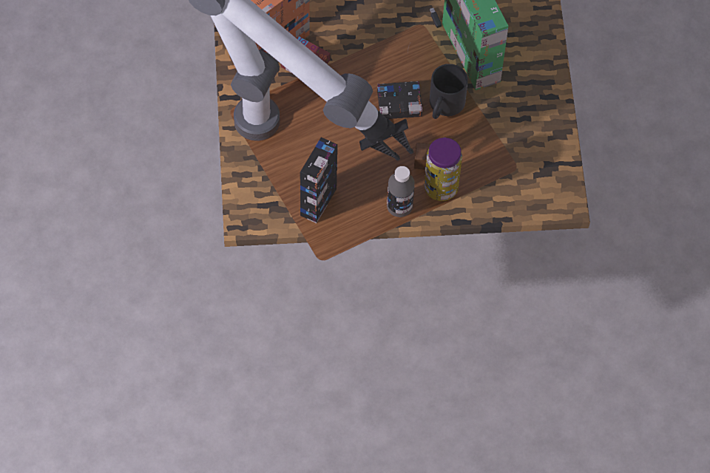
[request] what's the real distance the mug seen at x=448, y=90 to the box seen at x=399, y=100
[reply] Around 0.12 m
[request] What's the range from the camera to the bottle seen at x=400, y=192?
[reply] Around 4.65 m
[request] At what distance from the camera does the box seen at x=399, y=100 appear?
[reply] Around 4.84 m
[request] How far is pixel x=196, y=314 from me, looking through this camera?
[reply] Around 5.55 m
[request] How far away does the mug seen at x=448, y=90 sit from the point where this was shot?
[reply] Around 4.88 m
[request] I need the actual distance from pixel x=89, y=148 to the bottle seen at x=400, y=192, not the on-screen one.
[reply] Around 1.36 m
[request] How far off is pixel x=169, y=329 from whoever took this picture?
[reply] Around 5.53 m
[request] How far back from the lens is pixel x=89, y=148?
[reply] Around 5.77 m
